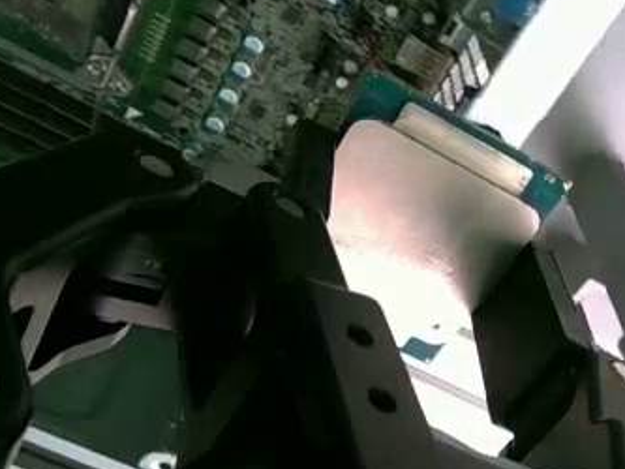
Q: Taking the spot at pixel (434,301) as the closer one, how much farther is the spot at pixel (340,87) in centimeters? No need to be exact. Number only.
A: 17
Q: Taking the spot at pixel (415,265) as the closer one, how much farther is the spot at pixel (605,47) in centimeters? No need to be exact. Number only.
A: 18
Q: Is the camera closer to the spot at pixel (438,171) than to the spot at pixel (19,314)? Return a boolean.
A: False
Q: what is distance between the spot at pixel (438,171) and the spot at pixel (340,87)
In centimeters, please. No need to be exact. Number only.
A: 19
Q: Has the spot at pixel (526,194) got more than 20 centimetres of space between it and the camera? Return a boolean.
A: False
